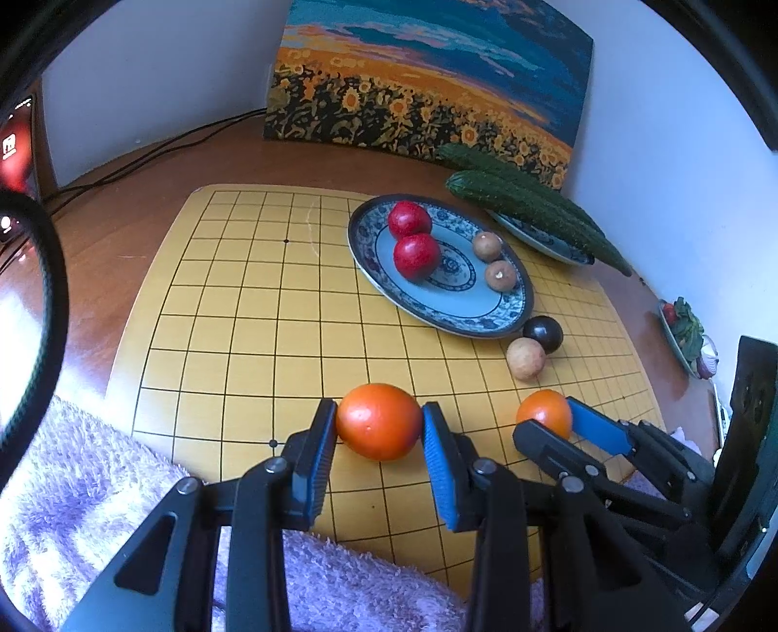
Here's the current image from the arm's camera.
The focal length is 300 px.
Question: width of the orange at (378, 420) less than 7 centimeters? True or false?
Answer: True.

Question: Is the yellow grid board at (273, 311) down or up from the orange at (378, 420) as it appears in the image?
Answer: Up.

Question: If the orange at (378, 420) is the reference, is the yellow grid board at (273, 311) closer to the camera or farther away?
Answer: Farther.

